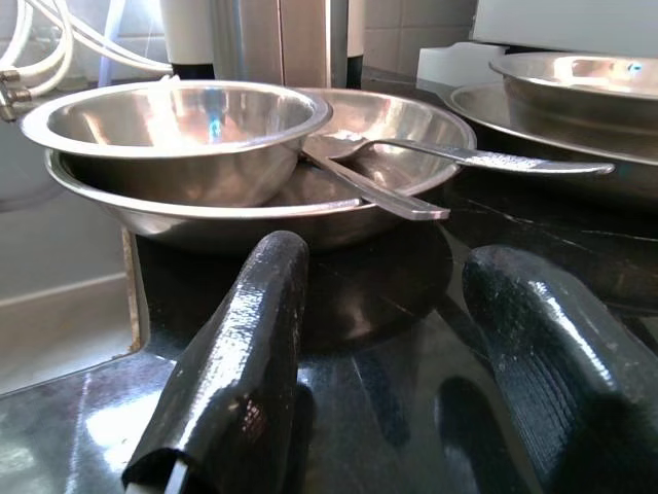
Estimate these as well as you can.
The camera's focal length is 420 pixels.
The Euclidean distance from the spot at pixel (234, 150) to the steel bowl @ (176, 124) measures 8.9 cm.
From the lens, the spot at pixel (234, 150) is about 14.1 cm away.
A straight line from the spot at pixel (61, 469) to the spot at pixel (502, 308) would be 9.8 cm long.
